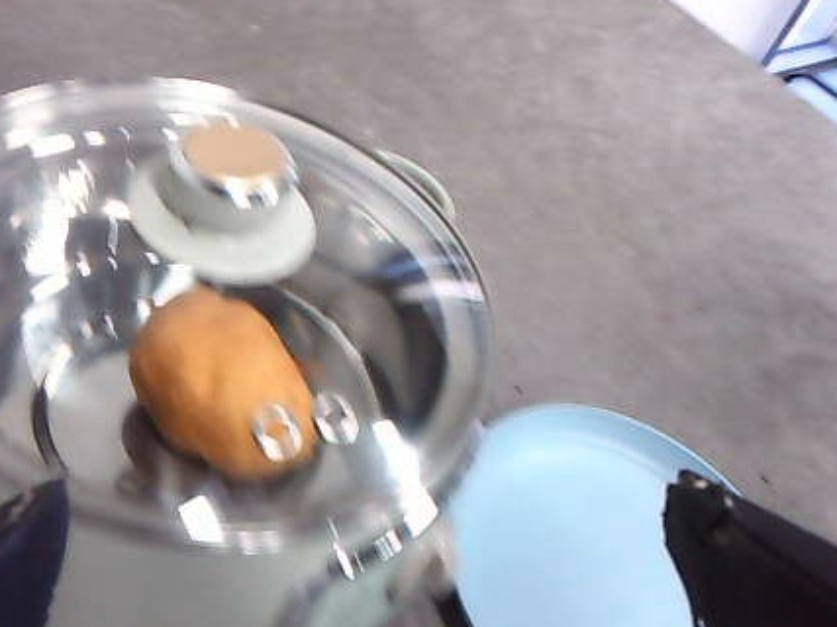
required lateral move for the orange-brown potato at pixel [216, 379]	left
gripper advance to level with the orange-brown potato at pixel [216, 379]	8.6 inches
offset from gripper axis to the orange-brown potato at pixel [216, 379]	left by 2.5 inches, down by 3.0 inches
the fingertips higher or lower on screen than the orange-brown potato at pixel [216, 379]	lower
